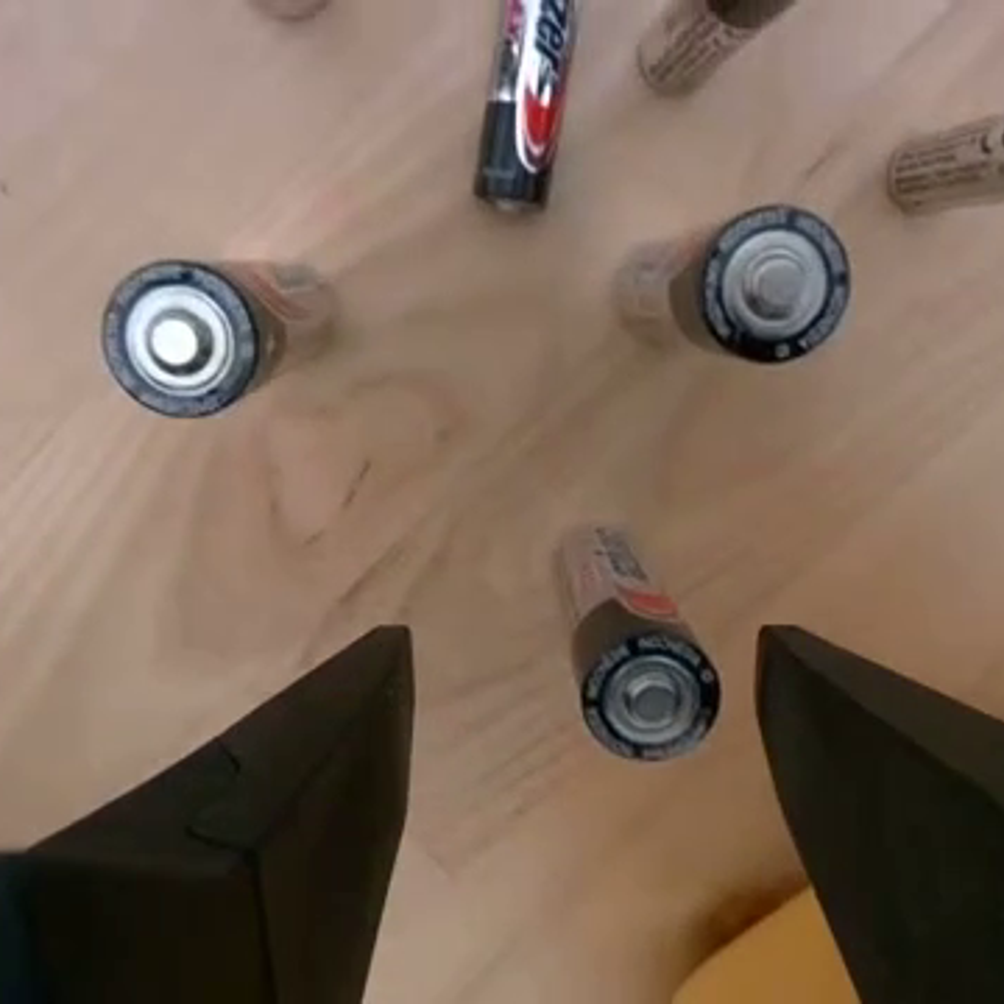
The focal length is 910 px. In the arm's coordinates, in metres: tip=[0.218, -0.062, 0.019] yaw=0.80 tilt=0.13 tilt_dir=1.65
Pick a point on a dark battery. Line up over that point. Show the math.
Dark battery: pixel (645, 673)
Where the gripper would land: (584, 668)
Gap right in the image ≈ 0.002 m
Gap up in the image ≈ 0.008 m
Image right, in the arm's axes = (cos(yaw), sin(yaw)) = (cos(0.80), sin(0.80)) = (0.697, 0.717)
Image up, in the arm's axes = (-sin(yaw), cos(yaw)) = (-0.717, 0.697)
Move = gap right × image right + gap up × image up = 0.002 × (0.697, 0.717) + 0.008 × (-0.717, 0.697) = (-0.004, 0.007) m
New position = tip + move = (0.218, -0.062) + (-0.004, 0.007) = (0.214, -0.055) m
Length of the move = √((-0.004)² + 0.007²) = 0.008 m
Lined up to begin with (within 0.02 m)? 0.008 < 0.02, so yes
